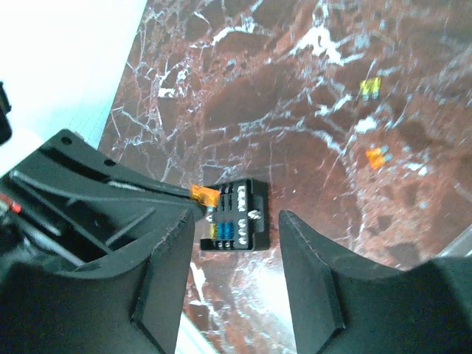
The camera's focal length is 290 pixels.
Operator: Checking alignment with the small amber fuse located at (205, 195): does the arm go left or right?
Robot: left
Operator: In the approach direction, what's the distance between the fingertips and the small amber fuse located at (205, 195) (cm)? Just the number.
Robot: 3.0
